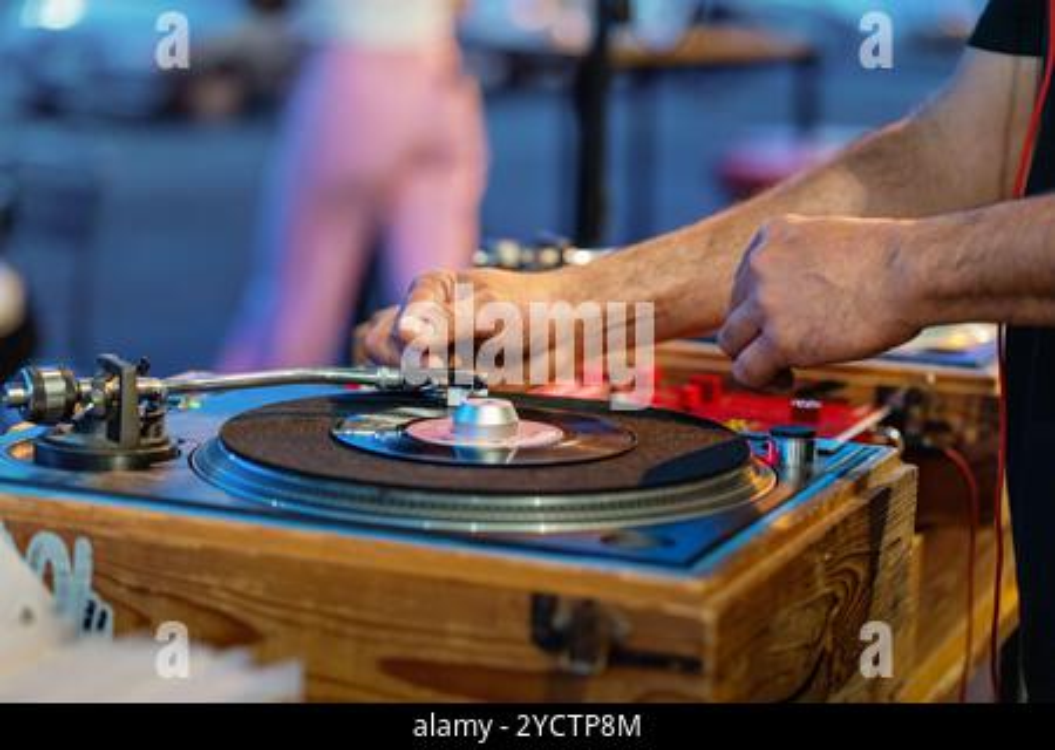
Query: Depth to the surface at (x=512, y=615), please. I need it in metres.
Result: 1.42 m
Query: Which is farther out, the surface at (x=819, y=181) or the surface at (x=1011, y=212)?
Result: the surface at (x=819, y=181)
Query: Say the depth of the turntable platter. I need it in metres.
Result: 1.48 m
Query: what depth is the surface at (x=622, y=493) at
I need it in metres.
Result: 1.50 m
Query: Find the distance between the turntable platter seen at (x=484, y=491) and the surface at (x=819, y=181). I need it in metres.
Result: 0.61 m
